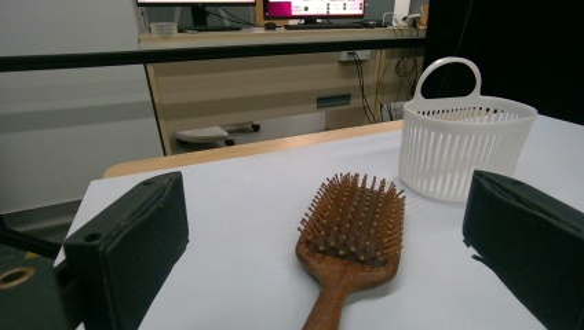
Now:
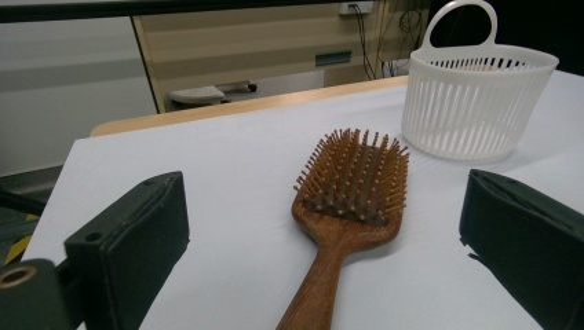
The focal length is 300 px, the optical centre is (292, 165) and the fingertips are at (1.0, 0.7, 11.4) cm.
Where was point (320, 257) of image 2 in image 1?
[323, 296]
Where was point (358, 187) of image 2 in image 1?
[358, 229]
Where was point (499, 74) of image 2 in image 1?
[485, 124]
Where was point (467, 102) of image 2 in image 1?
[458, 148]
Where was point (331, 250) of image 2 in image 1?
[333, 290]
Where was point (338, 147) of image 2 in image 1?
[338, 191]
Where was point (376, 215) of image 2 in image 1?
[375, 255]
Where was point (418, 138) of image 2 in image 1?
[414, 181]
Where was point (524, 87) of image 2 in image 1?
[509, 135]
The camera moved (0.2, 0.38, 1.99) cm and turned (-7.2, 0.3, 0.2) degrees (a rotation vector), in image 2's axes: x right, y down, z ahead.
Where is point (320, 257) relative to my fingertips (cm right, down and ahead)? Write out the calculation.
Match in image 1: (323, 296)
Lens distortion: small
Without the rotation = (323, 296) rotated by (7.2, -0.3, -0.2) degrees = (320, 253)
Shift in y = 253 - 257 = -4 px, too small to triangulate
Depth by eye ~ 19.0 cm
Right of the camera = (x - centre x) * depth / focal length = (320 - 292) * 19.0 / 300 = 1.8 cm
Down from the camera = (y - centre y) * depth / focal length = (257 - 165) * 19.0 / 300 = 5.8 cm
From the fingertips = (right, down, depth) - fingertips = (1.8, 5.8, 19.0) - (1.0, 0.7, 11.4) = (0.8, 5.1, 7.6) cm
Would closing now pinch that exact spot? no
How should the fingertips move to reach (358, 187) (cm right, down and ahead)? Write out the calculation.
Match in image 1: (358, 229)
Lens distortion: small
Without the rotation = (358, 229) rotated by (7.2, -0.3, -0.2) degrees = (355, 190)
Shift in x = 355 - 358 = -3 px, too small to triangulate
Depth by eye ~ 23.1 cm
Right of the camera = (x - centre x) * depth / focal length = (358 - 292) * 23.1 / 300 = 5.1 cm
Down from the camera = (y - centre y) * depth / focal length = (187 - 165) * 23.1 / 300 = 1.7 cm
From the fingertips = (right, down, depth) - fingertips = (5.1, 1.7, 23.1) - (1.0, 0.7, 11.4) = (4.1, 1.0, 11.7) cm
Would closing now pinch that exact spot? no
